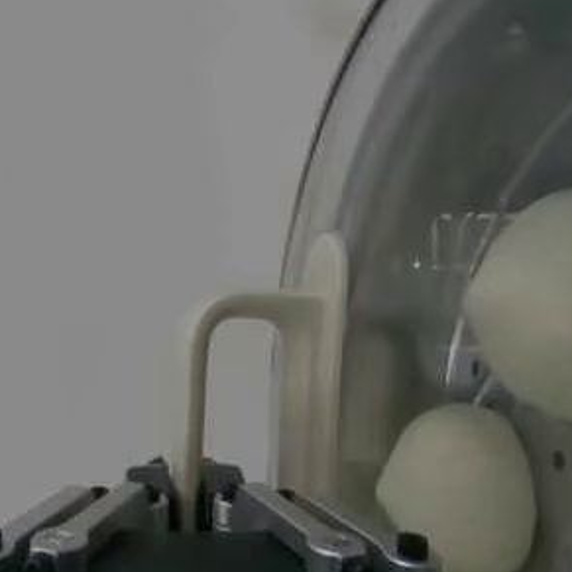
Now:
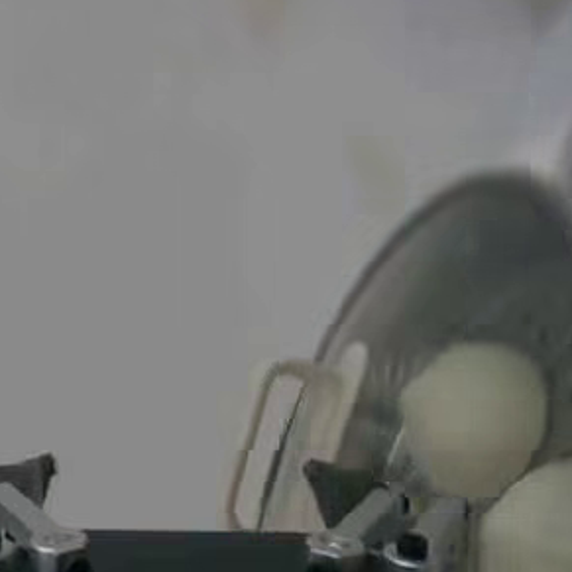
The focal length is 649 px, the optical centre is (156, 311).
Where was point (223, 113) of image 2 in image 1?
out of view
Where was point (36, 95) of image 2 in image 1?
out of view
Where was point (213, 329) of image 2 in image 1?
[183, 254]
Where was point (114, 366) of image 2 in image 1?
[82, 334]
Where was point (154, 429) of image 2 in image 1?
[149, 392]
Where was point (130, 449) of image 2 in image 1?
[129, 423]
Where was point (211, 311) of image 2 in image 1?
[175, 234]
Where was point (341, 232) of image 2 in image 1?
[301, 92]
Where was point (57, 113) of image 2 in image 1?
out of view
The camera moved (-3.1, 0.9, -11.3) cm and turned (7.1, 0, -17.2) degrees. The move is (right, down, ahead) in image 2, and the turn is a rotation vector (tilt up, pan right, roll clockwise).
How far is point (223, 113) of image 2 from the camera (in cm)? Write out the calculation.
In image 1: out of view, so can't triangulate
Estimated depth: about 68.6 cm
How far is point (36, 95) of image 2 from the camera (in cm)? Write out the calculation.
In image 1: out of view, so can't triangulate
Estimated depth: about 66.9 cm
